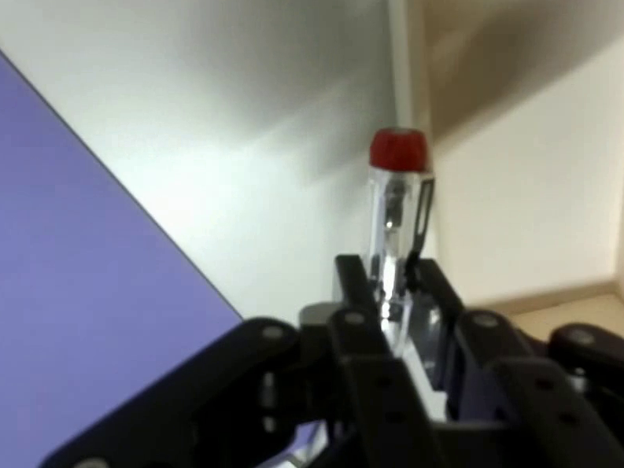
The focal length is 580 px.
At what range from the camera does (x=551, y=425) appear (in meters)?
0.089

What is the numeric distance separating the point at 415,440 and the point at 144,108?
158 millimetres

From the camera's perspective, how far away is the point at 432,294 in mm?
145

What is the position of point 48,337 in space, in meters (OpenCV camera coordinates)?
(-0.112, 0.044, 0.241)

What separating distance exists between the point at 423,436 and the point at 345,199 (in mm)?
151

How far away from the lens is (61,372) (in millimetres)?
250

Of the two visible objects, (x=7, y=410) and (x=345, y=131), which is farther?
(x=7, y=410)

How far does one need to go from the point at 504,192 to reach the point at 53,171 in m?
0.171

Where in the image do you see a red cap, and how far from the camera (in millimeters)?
(399,152), 159 millimeters

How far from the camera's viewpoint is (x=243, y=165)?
217 mm

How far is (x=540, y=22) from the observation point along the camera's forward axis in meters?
0.200

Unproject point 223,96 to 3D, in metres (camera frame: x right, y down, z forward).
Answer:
(-0.031, -0.049, 0.204)

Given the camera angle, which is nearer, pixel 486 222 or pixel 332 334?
pixel 332 334

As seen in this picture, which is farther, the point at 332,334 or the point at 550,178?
the point at 550,178

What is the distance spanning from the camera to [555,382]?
0.330 ft

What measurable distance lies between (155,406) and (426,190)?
0.097 metres

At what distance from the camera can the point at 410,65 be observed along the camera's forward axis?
0.185m

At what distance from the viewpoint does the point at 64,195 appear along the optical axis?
21.3 cm
